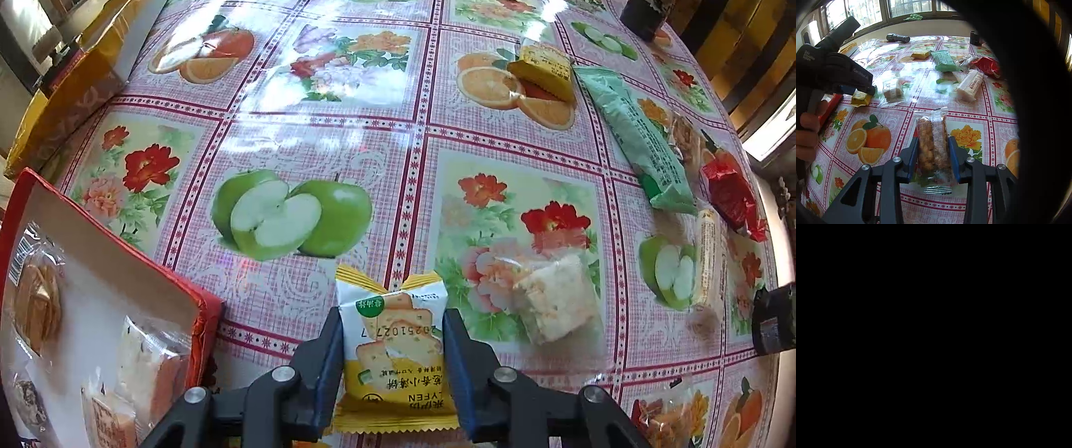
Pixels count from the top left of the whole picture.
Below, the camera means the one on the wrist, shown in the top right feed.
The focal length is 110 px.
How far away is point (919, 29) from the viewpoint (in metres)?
0.83

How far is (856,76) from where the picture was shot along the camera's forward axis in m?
0.09

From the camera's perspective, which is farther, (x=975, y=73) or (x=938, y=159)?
(x=975, y=73)

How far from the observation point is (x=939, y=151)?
10.4 centimetres

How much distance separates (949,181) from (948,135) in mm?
56

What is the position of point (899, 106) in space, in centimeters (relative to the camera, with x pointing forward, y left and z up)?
(16.2, 5.2, 1.1)

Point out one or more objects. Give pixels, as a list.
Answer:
- clear-wrapped snack bar (932, 148)

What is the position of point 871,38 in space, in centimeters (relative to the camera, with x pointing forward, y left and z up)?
(90.0, 76.9, 93.8)

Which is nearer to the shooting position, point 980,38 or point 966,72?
point 966,72

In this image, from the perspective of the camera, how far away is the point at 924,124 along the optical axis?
0.381 feet

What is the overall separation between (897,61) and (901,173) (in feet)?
0.96

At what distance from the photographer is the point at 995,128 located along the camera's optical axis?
0.13m

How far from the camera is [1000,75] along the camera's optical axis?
167 millimetres

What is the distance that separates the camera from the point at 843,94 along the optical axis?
19.8 cm

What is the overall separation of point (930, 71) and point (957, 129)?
0.15 m

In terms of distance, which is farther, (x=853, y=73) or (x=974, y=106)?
(x=974, y=106)

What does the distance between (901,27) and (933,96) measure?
115.3 centimetres

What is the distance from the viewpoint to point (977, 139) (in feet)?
0.40
